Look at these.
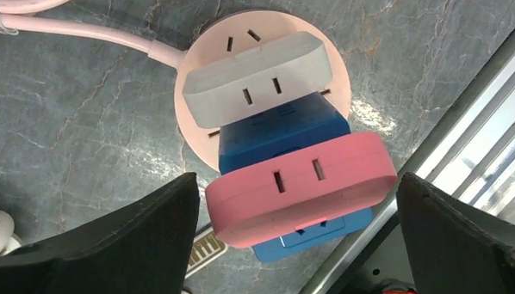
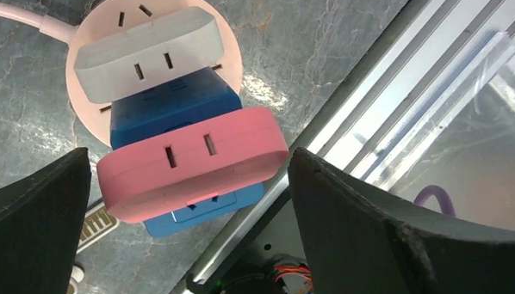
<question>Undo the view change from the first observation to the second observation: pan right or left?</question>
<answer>left</answer>
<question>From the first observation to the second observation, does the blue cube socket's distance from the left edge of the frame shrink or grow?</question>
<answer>shrink</answer>
